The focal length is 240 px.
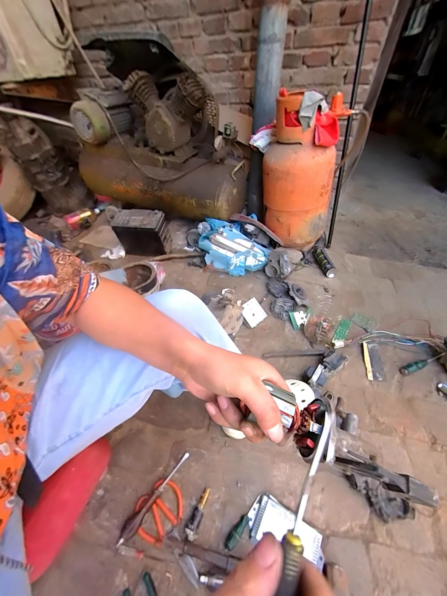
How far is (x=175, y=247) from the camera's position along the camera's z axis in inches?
51.46

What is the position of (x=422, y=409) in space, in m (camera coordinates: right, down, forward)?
(0.580, 0.325, 0.687)

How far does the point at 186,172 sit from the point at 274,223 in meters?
0.487

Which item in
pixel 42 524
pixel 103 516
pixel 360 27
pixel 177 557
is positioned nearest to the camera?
pixel 42 524

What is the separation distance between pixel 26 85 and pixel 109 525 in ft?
6.374

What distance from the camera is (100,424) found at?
37.7 cm

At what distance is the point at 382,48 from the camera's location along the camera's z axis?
0.937m

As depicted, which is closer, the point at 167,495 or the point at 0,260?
the point at 0,260

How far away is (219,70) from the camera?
46.86 inches

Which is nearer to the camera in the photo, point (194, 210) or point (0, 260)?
point (0, 260)

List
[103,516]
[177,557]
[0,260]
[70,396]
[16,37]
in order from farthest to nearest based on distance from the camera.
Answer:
[16,37], [103,516], [177,557], [70,396], [0,260]

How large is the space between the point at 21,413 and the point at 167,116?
3.898 ft

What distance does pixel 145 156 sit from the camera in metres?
1.159

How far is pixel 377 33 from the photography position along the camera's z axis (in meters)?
0.915

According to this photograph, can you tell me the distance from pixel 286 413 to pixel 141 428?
606 millimetres

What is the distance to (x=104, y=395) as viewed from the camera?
343mm

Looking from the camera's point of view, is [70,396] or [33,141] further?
[33,141]

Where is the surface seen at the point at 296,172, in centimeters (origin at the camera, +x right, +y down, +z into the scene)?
(29.7, -50.8, 95.9)

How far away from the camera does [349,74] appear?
1.048 metres

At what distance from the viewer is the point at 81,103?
107.2 centimetres

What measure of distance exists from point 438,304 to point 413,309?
0.379 ft

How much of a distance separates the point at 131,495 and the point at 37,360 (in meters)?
0.453

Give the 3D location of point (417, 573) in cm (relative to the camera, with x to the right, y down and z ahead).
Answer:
(39.0, 55.4, 47.5)
